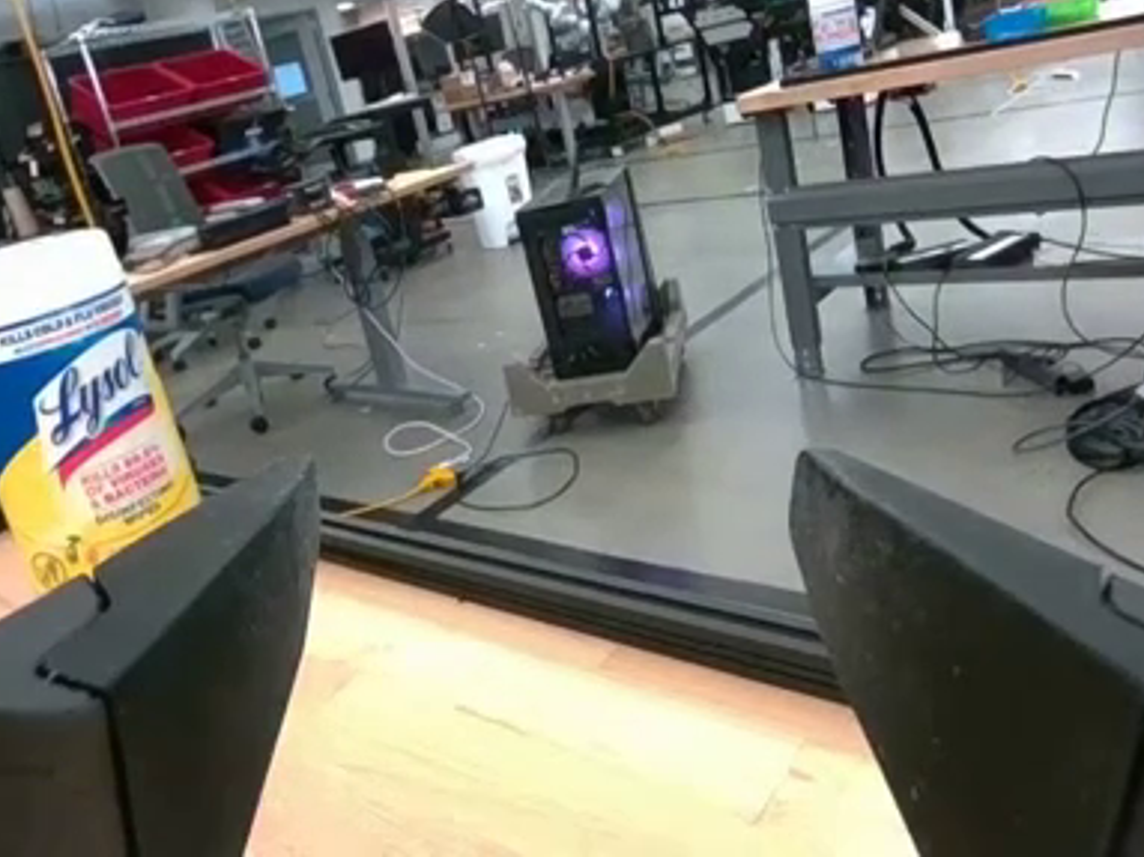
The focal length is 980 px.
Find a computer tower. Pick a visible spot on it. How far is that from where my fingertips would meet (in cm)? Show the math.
Where the fingertips would meet: at (554, 492), depth: about 10.9 cm
Computer tower: at (583, 240), depth: about 250.7 cm
Ahead = object depth - fingertip depth = 250.7 - 10.9 = 239.8 cm
Right of the fingertips: about 30.8 cm
Down from the fingertips: about -23.9 cm
Distance = sqrt(ahead^2 + right^2 + down^2) = sqrt(239.8^2 + 30.8^2 + (-23.9)^2) = 242.9 cm
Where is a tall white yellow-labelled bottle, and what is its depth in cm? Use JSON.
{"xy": [25, 306], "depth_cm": 50.4}
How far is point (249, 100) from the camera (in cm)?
484.8
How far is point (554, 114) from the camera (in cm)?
482.6
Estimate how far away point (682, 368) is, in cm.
287.4
